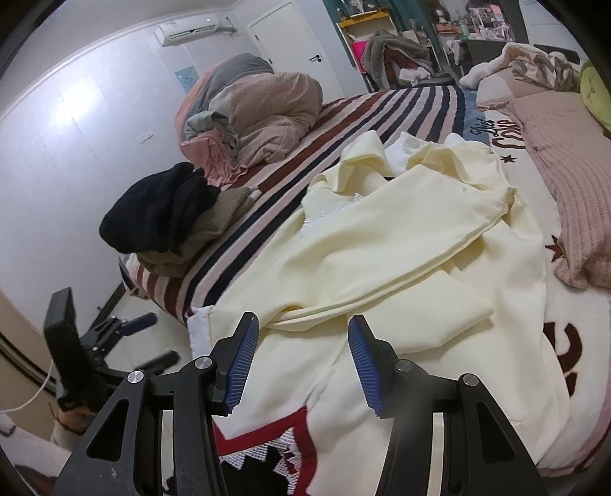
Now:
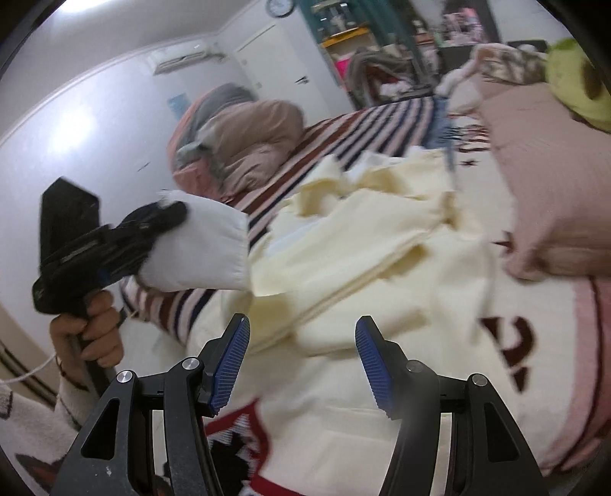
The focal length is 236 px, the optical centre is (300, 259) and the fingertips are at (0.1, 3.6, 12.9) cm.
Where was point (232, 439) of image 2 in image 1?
[268, 452]
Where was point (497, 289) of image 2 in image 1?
[551, 294]
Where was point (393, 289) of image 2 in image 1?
[458, 284]
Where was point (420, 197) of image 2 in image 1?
[480, 186]
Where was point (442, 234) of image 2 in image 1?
[502, 229]
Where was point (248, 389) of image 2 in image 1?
[290, 396]
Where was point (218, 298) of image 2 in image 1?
[239, 283]
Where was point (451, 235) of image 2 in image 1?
[510, 232]
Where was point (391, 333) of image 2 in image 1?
[460, 332]
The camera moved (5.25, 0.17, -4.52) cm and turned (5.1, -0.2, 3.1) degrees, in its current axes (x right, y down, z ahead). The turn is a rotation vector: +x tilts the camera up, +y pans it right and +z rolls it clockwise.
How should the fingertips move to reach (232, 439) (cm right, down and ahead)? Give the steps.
In image 1: (268, 452)
Lens distortion: too large to triangulate
Depth by eye ≈ 18.3 cm
Right of the camera ≈ -6.9 cm
Down from the camera ≈ 18.5 cm
Offset = (right, down, depth) - fingertips = (-6.9, 18.5, 18.3) - (0.1, 3.6, 12.9) = (-7.0, 14.9, 5.4) cm
Would closing now pinch that exact spot? no
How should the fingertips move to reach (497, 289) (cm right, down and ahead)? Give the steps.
In image 1: (551, 294)
Lens distortion: too large to triangulate
Depth by eye ≈ 16.4 cm
Right of the camera ≈ 18.8 cm
Down from the camera ≈ 2.9 cm
Offset = (right, down, depth) - fingertips = (18.8, 2.9, 16.4) - (0.1, 3.6, 12.9) = (18.7, -0.7, 3.5) cm
Would closing now pinch that exact spot? no
